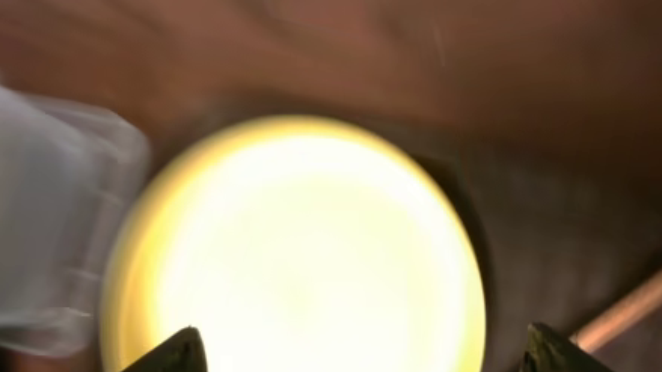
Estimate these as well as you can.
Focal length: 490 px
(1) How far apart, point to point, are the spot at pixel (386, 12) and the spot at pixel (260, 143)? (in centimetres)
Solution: Approximately 10.3 centimetres.
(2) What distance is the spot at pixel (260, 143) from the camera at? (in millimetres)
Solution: Approximately 254 millimetres.
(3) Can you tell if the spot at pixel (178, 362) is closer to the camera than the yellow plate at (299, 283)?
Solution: Yes.
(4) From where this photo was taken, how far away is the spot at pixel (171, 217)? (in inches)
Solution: Approximately 10.3 inches.
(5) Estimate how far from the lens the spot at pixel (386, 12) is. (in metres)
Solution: Approximately 0.272 metres.
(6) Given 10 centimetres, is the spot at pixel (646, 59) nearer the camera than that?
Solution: No.
